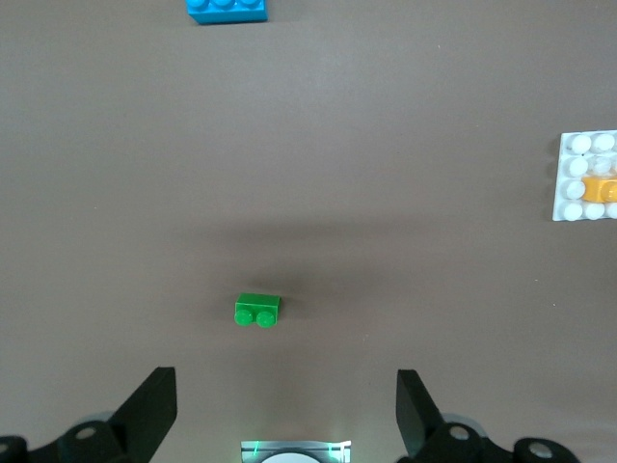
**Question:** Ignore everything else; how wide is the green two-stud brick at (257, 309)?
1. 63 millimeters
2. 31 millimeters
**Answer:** 1. 63 millimeters

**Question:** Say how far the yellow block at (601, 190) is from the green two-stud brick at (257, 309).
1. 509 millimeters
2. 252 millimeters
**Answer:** 1. 509 millimeters

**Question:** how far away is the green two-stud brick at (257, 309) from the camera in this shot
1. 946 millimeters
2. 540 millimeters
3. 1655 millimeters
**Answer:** 2. 540 millimeters

